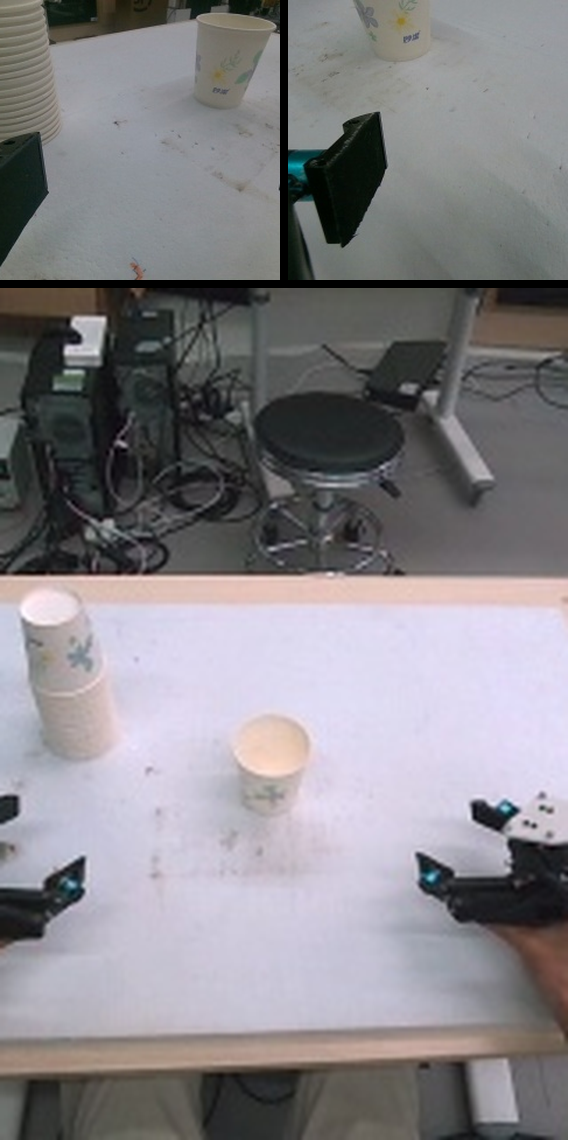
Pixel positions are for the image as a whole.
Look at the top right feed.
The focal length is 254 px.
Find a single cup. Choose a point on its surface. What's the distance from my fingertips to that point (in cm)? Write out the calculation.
Where the fingertips would meet: pixel (482, 159), depth ≈ 11.2 cm
Single cup: pixel (393, 27), depth ≈ 19.4 cm
Forward = object depth - fingertip depth = 19.4 - 11.2 = 8.2 cm
Right of the fingertips ≈ -6.2 cm
Down from the fingertips ≈ -9.5 cm
Distance = sqrt(forward^2 + right^2 + down^2) = sqrt(8.2^2 + (-6.2)^2 + (-9.5)^2) = 14.0 cm
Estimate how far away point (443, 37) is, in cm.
24.4
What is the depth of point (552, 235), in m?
0.11
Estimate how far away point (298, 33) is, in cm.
26.1
